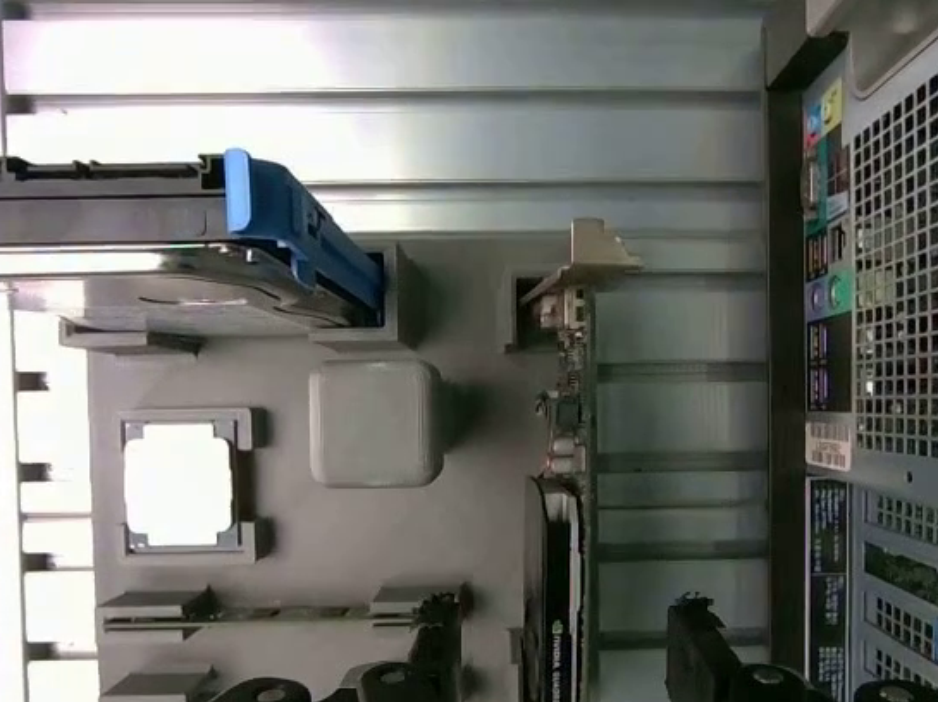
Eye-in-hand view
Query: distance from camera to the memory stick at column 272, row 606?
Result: 29.1 centimeters
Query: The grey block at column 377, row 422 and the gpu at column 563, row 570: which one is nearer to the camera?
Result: the grey block
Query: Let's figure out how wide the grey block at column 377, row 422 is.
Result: 2.8 centimeters
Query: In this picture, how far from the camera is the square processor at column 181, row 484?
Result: 27.4 centimeters
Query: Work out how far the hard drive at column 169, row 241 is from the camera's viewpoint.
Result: 14.0 centimeters
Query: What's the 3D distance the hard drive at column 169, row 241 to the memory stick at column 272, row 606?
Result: 19.4 centimeters
